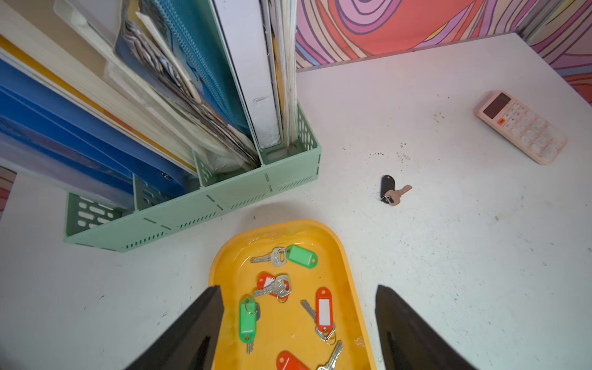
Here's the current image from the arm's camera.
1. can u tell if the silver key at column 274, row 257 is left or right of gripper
left
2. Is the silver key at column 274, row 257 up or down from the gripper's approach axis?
down
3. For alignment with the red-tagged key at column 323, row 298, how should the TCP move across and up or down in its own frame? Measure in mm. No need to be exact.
37 mm to the right, 175 mm down
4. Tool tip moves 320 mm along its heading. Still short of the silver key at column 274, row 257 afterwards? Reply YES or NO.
NO
